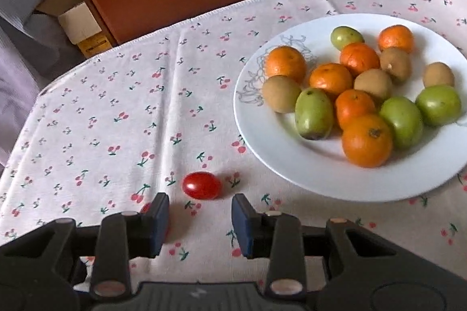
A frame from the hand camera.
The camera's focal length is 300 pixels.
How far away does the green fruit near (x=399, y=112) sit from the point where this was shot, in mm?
around 148 millimetres
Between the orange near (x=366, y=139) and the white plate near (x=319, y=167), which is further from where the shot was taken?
the white plate
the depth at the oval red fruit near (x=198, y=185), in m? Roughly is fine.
around 0.19 metres
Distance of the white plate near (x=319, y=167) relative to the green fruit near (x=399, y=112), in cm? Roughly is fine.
around 6 centimetres
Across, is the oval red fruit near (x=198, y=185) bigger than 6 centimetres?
no
